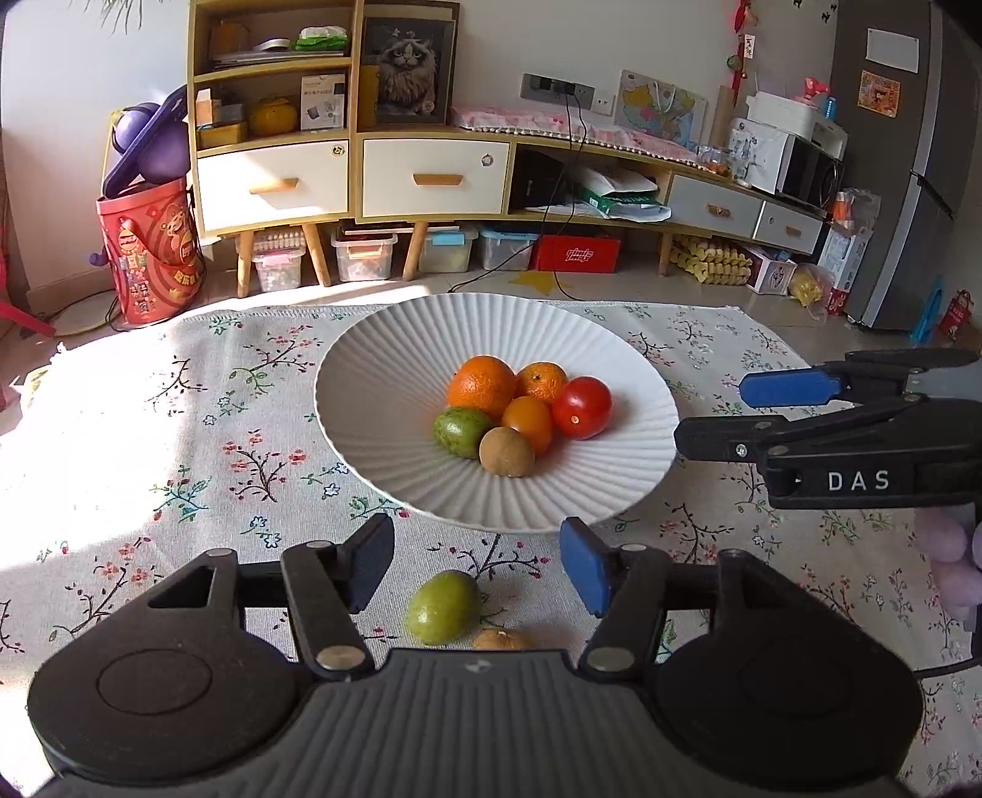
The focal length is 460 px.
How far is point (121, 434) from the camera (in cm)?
23.4
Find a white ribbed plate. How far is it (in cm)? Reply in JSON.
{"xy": [383, 378], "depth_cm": 27.5}
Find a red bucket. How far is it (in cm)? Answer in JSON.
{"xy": [148, 236], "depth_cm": 82.0}
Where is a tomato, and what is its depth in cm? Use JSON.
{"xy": [584, 402], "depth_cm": 24.6}
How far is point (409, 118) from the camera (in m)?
1.07
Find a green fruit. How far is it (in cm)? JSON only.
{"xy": [445, 608], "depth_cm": 17.0}
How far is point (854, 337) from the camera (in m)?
1.46
